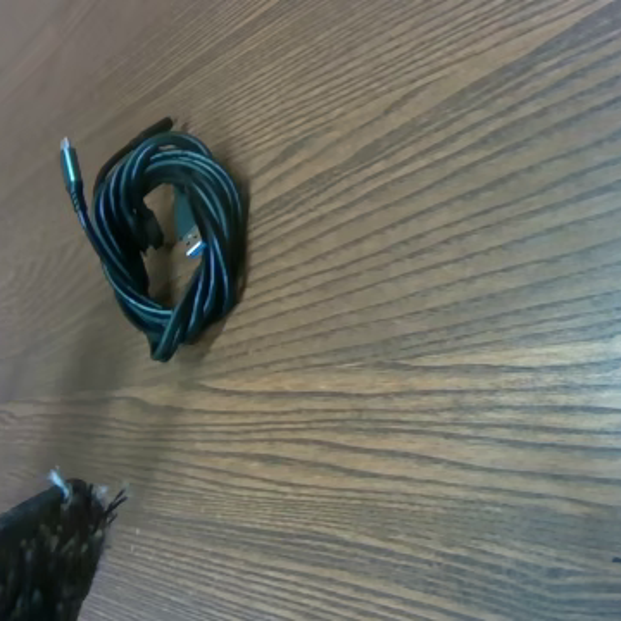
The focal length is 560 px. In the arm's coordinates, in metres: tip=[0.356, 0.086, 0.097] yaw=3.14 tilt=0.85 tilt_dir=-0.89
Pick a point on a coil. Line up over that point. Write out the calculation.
Coil: pixel (223, 242)
Spot straight below the gripper: (581, 468)
Gap right in the image ≈ -0.171 m
Gap up in the image ≈ 0.104 m
Image right, in the arm's axes = (cos(yaw), sin(yaw)) = (cos(3.14), sin(3.14)) = (-1.000, 0.002)
Image up, in the arm's axes = (-sin(yaw), cos(yaw)) = (-0.002, -1.000)
Move = gap right × image right + gap up × image up = -0.171 × (-1.000, 0.002) + 0.104 × (-0.002, -1.000) = (0.171, -0.104) m
Goal = tip + move = (0.356, 0.086) + (0.171, -0.104) = (0.527, -0.018) m
Distance to move = √(0.171² + (-0.104)²) = 0.200 m
Lined up to begin with (within 0.02 m)? 0.200 ≥ 0.02, so no
